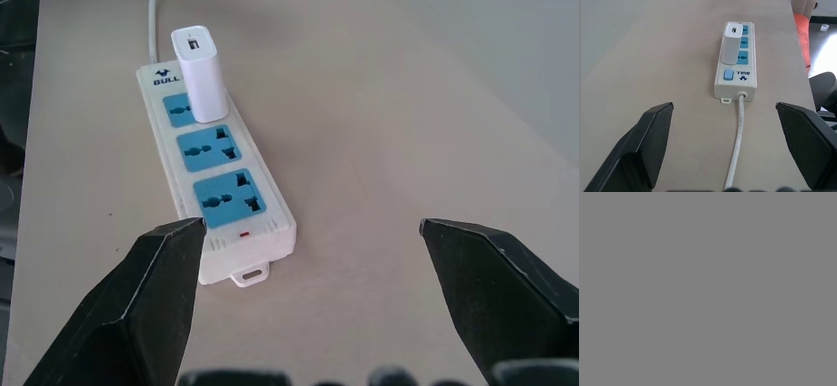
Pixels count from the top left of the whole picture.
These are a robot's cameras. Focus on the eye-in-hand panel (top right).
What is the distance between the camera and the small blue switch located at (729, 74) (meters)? about 0.221 m
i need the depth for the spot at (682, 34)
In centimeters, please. about 36.9 cm
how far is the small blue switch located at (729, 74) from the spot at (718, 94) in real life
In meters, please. about 0.034 m
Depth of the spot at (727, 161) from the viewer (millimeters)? about 194 mm
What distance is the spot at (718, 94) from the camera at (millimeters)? about 237 mm
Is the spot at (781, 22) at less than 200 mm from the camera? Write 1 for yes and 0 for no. 0
